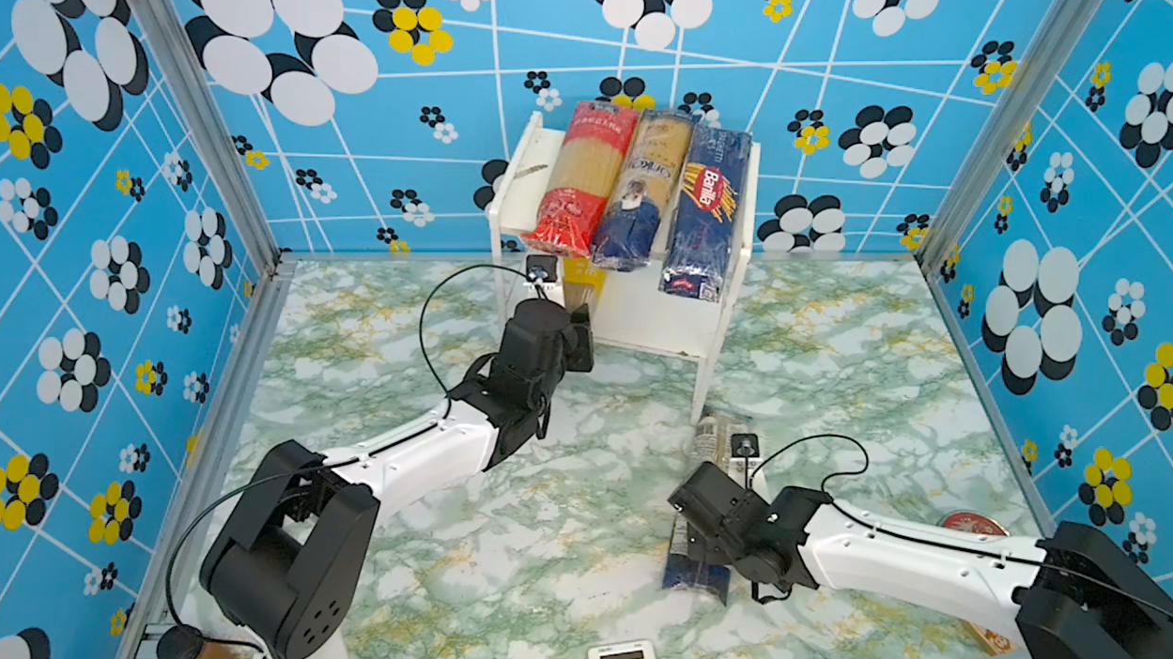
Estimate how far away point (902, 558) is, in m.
0.53
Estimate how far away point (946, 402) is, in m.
1.04
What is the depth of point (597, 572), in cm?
87.9
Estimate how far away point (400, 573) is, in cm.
88.1
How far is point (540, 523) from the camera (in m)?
0.92
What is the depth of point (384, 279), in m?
1.20
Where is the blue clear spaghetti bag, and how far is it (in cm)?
(631, 231), 73.6 cm
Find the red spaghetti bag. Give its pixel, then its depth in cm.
(569, 215), 74.3 cm
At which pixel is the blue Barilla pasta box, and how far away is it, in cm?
(702, 243), 71.9 cm
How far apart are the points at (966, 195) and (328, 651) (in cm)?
112.0
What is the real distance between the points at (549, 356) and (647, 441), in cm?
36.2
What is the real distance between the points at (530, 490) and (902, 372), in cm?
60.4
